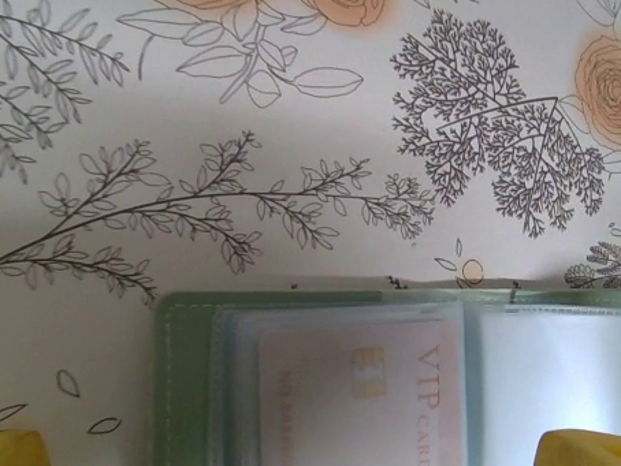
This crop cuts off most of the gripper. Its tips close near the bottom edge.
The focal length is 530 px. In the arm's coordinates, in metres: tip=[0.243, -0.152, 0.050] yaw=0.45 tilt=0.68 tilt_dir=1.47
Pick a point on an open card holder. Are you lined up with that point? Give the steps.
Open card holder: pixel (181, 447)
Going straight down, the gripper lands at: (254, 418)
Gap right in the image ≈ -0.017 m
Gap up in the image ≈ -0.006 m
Image right, in the arm's axes = (cos(yaw), sin(yaw)) = (cos(0.45), sin(0.45)) = (0.900, 0.435)
Image up, in the arm's axes = (-sin(yaw), cos(yaw)) = (-0.435, 0.900)
Move = gap right × image right + gap up × image up = -0.017 × (0.900, 0.435) + (-0.006) × (-0.435, 0.900) = (-0.013, -0.013) m
Target = tip + move = (0.243, -0.152) + (-0.013, -0.013) = (0.230, -0.165) m
Length of the move = √((-0.013)² + (-0.013)²) = 0.018 m
Lined up (within 0.02 m)? 0.018 < 0.02, so yes
